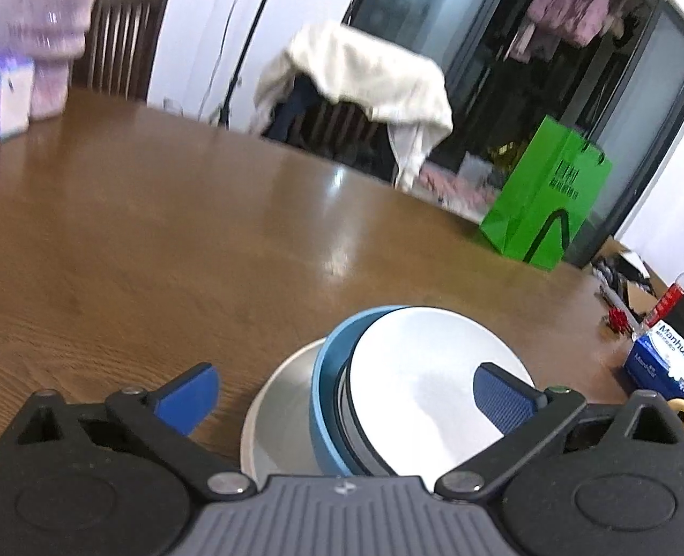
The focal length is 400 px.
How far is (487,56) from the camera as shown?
10.370 ft

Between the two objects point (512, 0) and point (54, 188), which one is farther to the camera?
point (512, 0)

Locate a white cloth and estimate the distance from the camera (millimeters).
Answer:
[366,72], 1247 millimeters

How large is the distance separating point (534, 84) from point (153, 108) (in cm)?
390.2

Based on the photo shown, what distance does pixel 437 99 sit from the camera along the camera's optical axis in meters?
1.309

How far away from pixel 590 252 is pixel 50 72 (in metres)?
3.099

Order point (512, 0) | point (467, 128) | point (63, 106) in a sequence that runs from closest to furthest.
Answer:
point (63, 106), point (512, 0), point (467, 128)

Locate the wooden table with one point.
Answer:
(135,259)

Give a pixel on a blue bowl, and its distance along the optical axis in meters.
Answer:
[331,383], 0.198 meters

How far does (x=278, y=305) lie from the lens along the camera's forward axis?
364 millimetres

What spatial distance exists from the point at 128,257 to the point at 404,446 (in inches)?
11.28

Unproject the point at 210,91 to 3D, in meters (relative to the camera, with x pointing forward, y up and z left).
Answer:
(1.567, 0.819, 0.581)

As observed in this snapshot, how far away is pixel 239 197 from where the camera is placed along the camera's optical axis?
1.602 feet

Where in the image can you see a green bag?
[543,200]

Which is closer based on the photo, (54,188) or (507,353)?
(507,353)

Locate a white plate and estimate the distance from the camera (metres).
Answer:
(277, 415), 0.234 metres

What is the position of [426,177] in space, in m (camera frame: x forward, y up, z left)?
(3.424, 0.885, -0.751)

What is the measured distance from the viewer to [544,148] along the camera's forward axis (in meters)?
0.648

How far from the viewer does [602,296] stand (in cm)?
82.1

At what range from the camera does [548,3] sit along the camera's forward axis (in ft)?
7.315

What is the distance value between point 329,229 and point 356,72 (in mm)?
976

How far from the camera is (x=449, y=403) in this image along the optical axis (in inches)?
7.89

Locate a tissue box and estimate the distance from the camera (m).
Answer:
(666,367), 0.463 m
